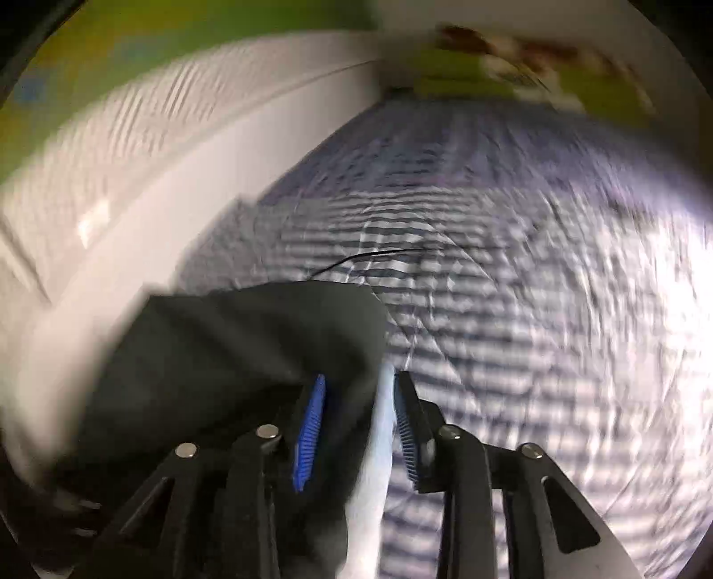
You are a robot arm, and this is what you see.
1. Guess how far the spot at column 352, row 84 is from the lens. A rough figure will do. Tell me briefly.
Estimated at 77 cm.
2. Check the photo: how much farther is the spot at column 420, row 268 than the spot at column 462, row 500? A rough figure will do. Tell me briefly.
About 23 cm.
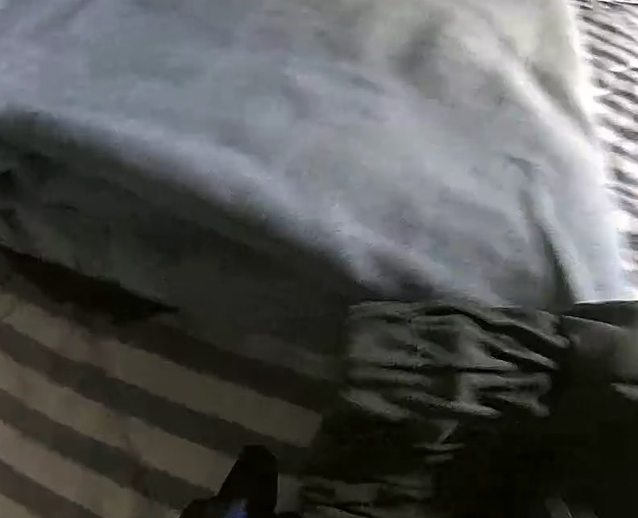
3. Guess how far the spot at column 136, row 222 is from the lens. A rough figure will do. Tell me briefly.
Estimated at 11 cm.
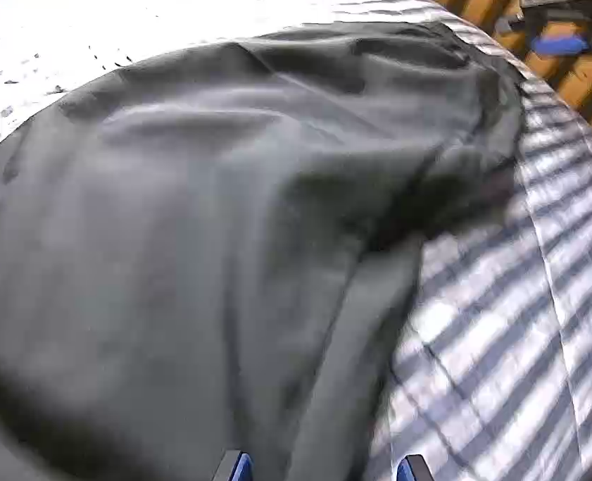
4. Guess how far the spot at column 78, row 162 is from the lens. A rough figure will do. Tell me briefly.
Estimated at 22 cm.
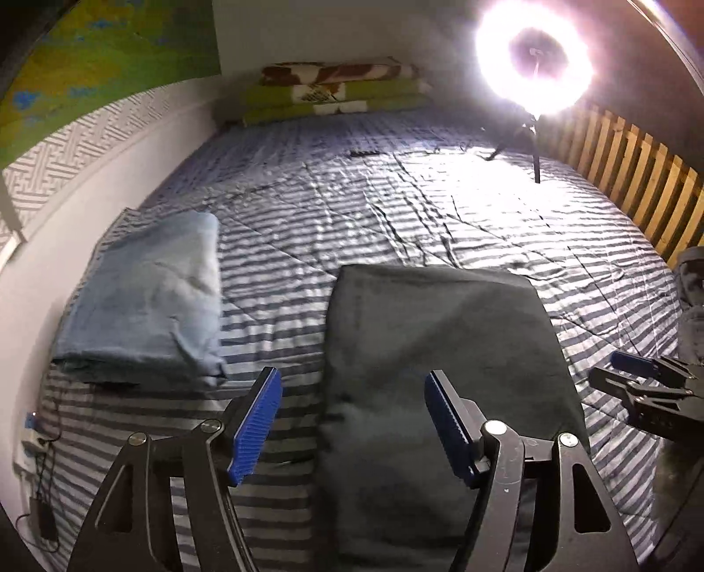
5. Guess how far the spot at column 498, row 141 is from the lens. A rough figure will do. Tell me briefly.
Estimated at 70 cm.
